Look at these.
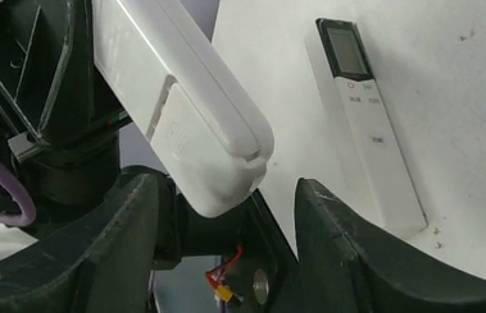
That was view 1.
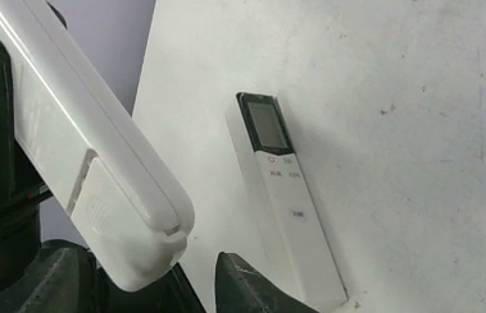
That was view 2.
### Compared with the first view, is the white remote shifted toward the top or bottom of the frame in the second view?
bottom

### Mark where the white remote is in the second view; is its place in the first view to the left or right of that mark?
right

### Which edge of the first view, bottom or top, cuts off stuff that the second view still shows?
top

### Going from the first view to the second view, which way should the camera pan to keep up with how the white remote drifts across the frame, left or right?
left

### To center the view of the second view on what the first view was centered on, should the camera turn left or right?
left

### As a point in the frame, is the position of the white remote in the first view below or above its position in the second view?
above

